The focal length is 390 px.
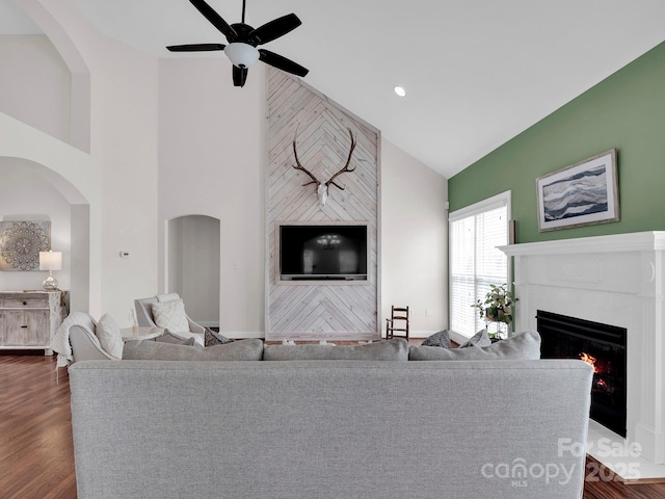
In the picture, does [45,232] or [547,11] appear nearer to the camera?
[547,11]

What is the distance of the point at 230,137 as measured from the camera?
251 inches

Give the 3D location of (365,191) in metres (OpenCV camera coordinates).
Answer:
(0.53, -0.94, 6.36)

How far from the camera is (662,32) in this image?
2.37 metres

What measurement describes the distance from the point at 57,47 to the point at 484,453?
20.5ft

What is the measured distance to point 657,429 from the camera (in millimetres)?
2359

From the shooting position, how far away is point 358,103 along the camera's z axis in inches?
222

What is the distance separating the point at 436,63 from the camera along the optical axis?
150 inches

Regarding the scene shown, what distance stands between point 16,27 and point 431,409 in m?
6.98

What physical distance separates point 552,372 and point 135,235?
578cm

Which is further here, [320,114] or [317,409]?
[320,114]

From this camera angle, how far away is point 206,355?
1861mm

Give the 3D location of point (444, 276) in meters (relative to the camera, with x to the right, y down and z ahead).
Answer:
(1.82, 0.43, 6.39)

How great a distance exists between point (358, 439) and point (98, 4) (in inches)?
232

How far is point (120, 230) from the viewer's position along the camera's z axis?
5.66 meters

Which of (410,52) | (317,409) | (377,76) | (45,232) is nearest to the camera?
(317,409)

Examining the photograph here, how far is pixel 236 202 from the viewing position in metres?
6.36

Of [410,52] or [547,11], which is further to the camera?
[410,52]

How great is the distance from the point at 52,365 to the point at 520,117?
608 cm

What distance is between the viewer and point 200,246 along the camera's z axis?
7391mm

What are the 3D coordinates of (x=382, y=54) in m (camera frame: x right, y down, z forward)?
(0.53, -2.05, 4.12)

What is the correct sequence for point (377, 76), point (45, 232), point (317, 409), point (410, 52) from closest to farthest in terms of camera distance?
point (317, 409), point (410, 52), point (377, 76), point (45, 232)

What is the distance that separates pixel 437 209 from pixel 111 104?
514cm
